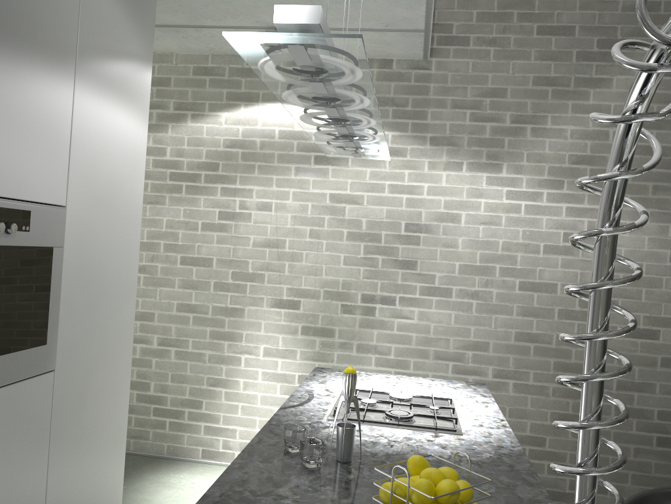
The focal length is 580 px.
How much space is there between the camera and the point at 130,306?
10.2 feet

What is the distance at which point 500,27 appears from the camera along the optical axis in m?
4.01

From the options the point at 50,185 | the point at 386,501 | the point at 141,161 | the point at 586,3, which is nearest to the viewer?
the point at 386,501

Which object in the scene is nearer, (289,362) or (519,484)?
(519,484)

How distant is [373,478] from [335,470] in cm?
11

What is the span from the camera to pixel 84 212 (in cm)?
262

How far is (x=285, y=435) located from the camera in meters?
1.81

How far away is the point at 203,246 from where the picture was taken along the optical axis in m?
4.28

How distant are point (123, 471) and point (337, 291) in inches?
69.9

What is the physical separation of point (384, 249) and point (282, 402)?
1.33m

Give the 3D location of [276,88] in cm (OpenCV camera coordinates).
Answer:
(-16, -44, 158)

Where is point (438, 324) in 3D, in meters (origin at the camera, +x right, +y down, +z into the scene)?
(0.72, 0.50, 4.05)

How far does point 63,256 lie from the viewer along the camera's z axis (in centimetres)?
249

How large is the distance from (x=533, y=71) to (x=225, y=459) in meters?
3.50

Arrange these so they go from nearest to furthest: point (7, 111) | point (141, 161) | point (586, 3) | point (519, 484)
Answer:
point (519, 484)
point (7, 111)
point (141, 161)
point (586, 3)

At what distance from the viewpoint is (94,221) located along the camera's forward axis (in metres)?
2.71

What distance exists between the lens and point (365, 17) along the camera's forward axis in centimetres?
343

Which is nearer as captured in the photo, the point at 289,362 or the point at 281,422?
the point at 281,422

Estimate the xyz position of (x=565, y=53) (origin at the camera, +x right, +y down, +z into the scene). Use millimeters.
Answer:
(1565, -1347, 3950)

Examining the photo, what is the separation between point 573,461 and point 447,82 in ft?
8.92

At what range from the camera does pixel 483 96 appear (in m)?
4.02

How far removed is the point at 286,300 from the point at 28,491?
6.99 ft

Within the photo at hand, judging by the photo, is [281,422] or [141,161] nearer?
[281,422]
